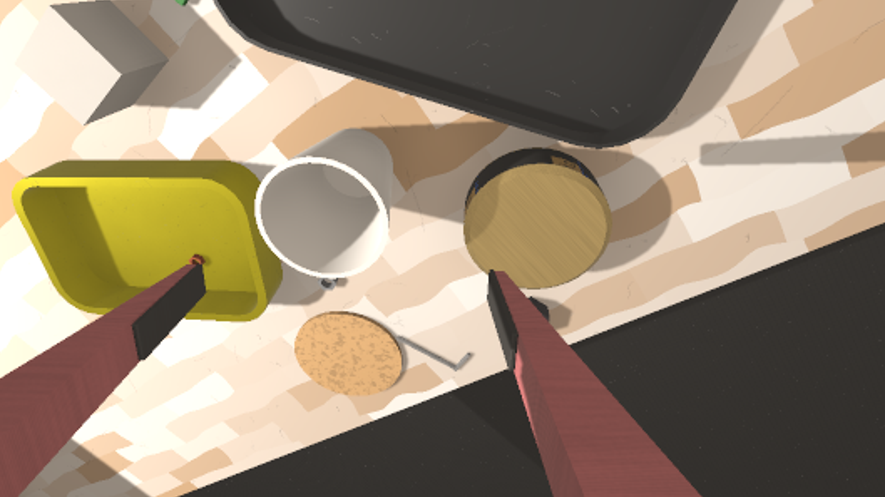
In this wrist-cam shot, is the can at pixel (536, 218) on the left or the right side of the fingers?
right
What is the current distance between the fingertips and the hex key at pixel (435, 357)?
24.1 cm
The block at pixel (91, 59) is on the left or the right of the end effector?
left
